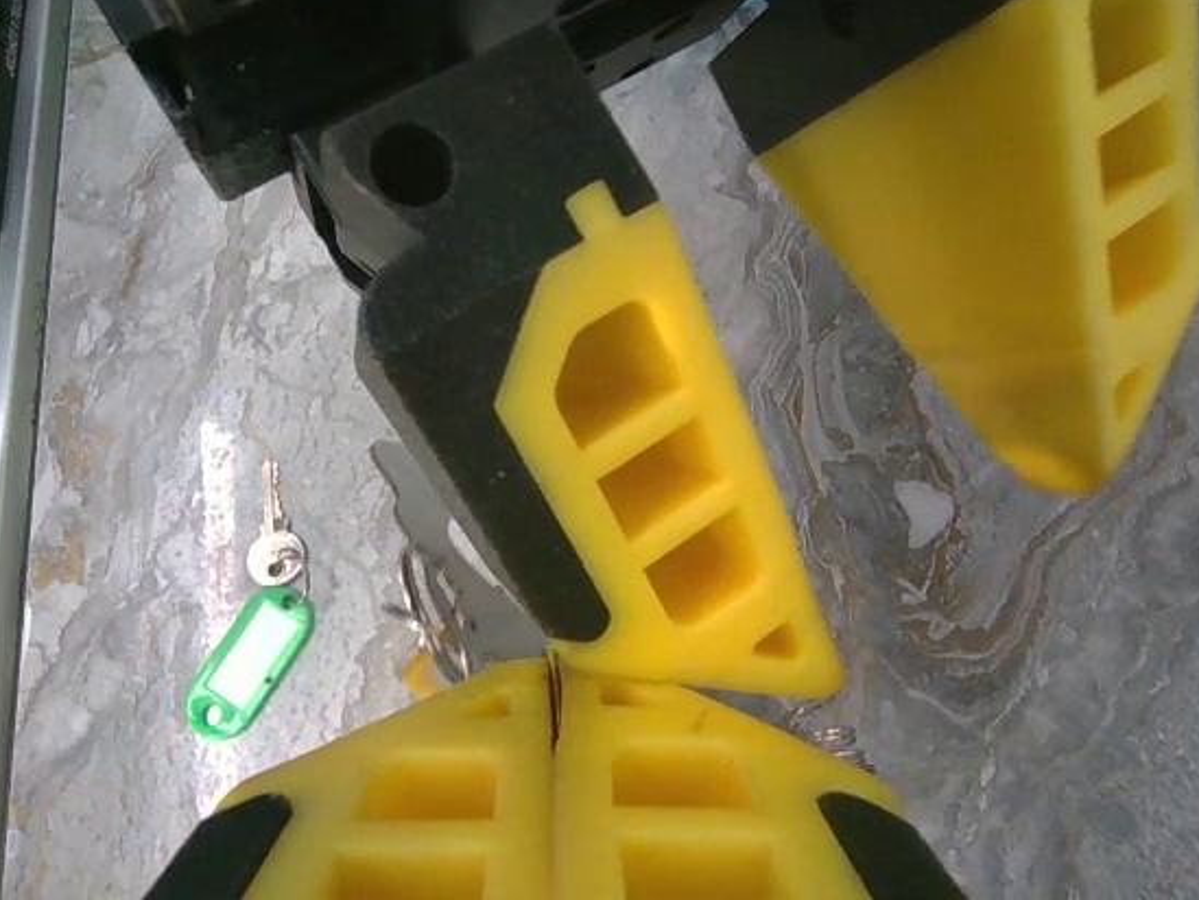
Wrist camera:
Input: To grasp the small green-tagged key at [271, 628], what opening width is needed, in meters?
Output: Somewhere near 0.023 m.
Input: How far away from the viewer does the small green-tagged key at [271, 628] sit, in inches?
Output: Approximately 10.4 in.
